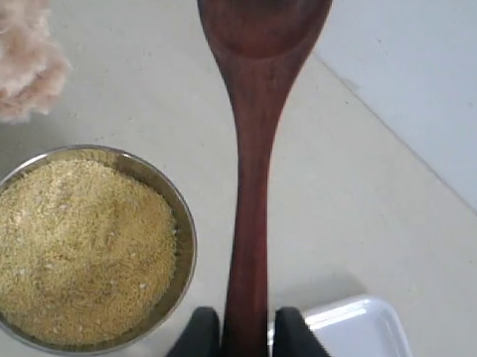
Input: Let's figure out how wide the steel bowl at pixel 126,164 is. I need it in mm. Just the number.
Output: 135
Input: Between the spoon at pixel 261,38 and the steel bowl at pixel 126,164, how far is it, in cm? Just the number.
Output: 22.4
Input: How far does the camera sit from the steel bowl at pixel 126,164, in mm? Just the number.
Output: 340
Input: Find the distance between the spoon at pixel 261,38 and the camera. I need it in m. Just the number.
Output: 0.135
